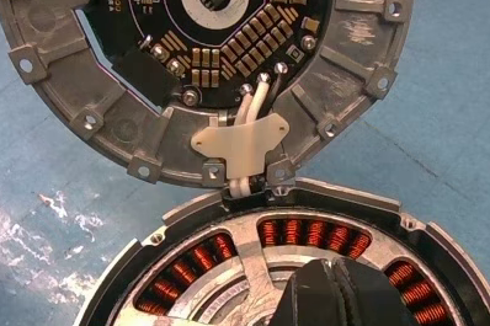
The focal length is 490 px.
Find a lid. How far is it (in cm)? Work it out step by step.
Position in the image: (208, 53)
Endpoints: (11, 59), (398, 59)
Span in the image = 398 − 11 = 387 px
Real span ≈ 8.7 cm
Depth = focal length × real span ÷ span in the image = 490 × 8.7 ÷ 387 = 11.0 cm
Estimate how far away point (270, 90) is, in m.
0.12
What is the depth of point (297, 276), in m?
0.09
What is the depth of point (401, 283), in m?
0.11
